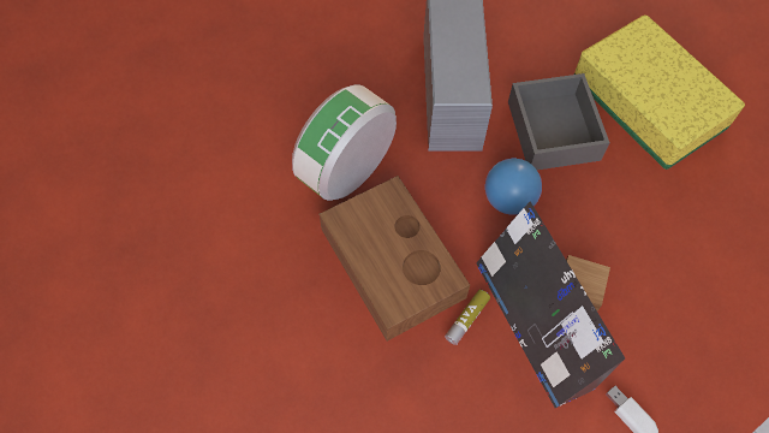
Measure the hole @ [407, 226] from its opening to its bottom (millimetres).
6
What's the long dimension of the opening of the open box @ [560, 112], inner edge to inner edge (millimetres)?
62
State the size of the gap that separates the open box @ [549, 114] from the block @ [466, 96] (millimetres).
25
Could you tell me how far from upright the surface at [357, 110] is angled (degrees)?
80
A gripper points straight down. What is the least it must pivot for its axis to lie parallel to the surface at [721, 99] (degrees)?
90
